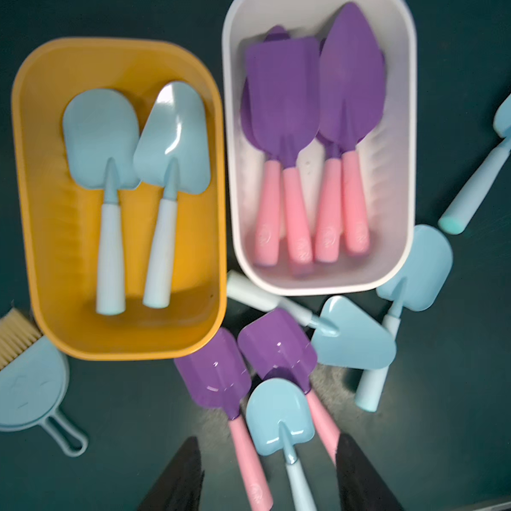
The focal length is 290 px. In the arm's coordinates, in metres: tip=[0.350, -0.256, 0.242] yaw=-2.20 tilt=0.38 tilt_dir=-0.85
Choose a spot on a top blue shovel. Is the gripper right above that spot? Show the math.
Top blue shovel: pixel (278, 416)
Going straight down, the gripper lands at: (252, 300)
Offset right in the image ≈ 0.029 m
Offset up in the image ≈ -0.130 m
Image right, in the arm's axes = (cos(yaw), sin(yaw)) = (cos(-2.20), sin(-2.20)) = (-0.589, -0.808)
Image up, in the arm's axes = (-sin(yaw), cos(yaw)) = (0.808, -0.589)
Move = offset right · image right + offset up · image up = 0.029 · (-0.589, -0.808) + (-0.130) · (0.808, -0.589) = (-0.122, 0.053) m
Goal = tip + move = (0.350, -0.256) + (-0.122, 0.053) = (0.228, -0.203) m
Distance to move = √((-0.122)² + 0.053²) = 0.133 m
Lined up (within 0.02 m)? 0.133 ≥ 0.02, so no
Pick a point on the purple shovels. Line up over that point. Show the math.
Purple shovels: pixel (214, 375)
Going straight down, the gripper lands at: (252, 300)
Offset right in the image ≈ -0.042 m
Offset up in the image ≈ -0.079 m
Image right, in the arm's axes = (cos(yaw), sin(yaw)) = (cos(-2.20), sin(-2.20)) = (-0.589, -0.808)
Image up, in the arm's axes = (-sin(yaw), cos(yaw)) = (0.808, -0.589)
Move = offset right · image right + offset up · image up = -0.042 · (-0.589, -0.808) + (-0.079) · (0.808, -0.589) = (-0.039, 0.080) m
Goal = tip + move = (0.350, -0.256) + (-0.039, 0.080) = (0.311, -0.176) m
Distance to move = √((-0.039)² + 0.080²) = 0.089 m
Lined up to begin with (within 0.02 m)? 0.089 ≥ 0.02, so no
